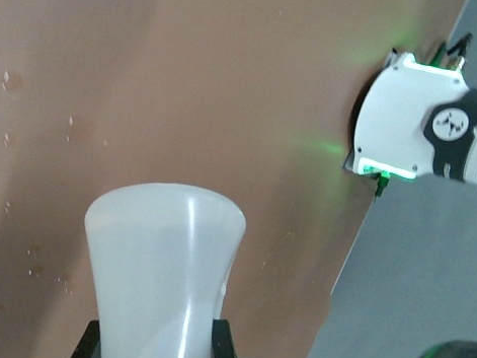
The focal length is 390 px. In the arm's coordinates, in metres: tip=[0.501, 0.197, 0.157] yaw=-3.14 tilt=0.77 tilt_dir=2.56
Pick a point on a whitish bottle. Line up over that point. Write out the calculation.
Whitish bottle: at (163, 285)
Spot straight below the gripper: (22, 194)
Error right in the picture ≈ -0.006 m (measured in the arm's xy plane; from this camera angle, the point appears right of the landing spot)
Error up in the picture ≈ 0.040 m (measured in the arm's xy plane; from this camera angle, the point appears below the landing spot)
Picture right, in the arm's axes = (cos(yaw), sin(yaw)) = (cos(-3.14), sin(-3.14)) = (-1.000, -0.002)
Picture up, in the arm's axes = (-sin(yaw), cos(yaw)) = (0.002, -1.000)
Move = error right * picture right + error up * picture up = -0.006 * (-1.000, -0.002) + 0.040 * (0.002, -1.000) = (0.006, -0.040) m
Goal = tip + move = (0.501, 0.197) + (0.006, -0.040) = (0.507, 0.157) m
Distance to move = sqrt(0.006^2 + (-0.040)^2) = 0.040 m
Lined up to begin with (within 0.02 m)? 0.040 >= 0.02, so no
